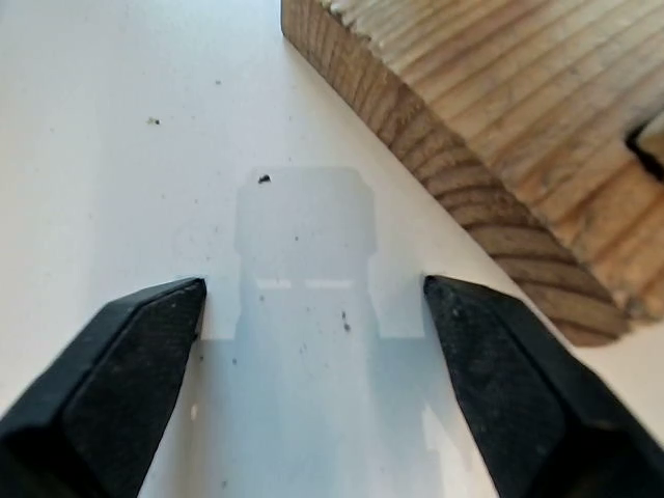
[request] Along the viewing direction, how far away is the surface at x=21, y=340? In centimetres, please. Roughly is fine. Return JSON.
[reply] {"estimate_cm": 10}
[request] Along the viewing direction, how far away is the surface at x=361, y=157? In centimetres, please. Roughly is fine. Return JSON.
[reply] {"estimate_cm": 12}
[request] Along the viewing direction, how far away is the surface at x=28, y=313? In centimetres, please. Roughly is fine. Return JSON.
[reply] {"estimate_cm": 10}
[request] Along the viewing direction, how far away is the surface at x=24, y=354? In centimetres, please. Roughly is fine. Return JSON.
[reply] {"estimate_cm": 10}
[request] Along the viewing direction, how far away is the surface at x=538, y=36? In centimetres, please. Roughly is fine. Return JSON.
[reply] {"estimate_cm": 9}
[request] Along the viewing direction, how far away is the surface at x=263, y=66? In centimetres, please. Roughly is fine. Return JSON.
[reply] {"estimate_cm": 13}
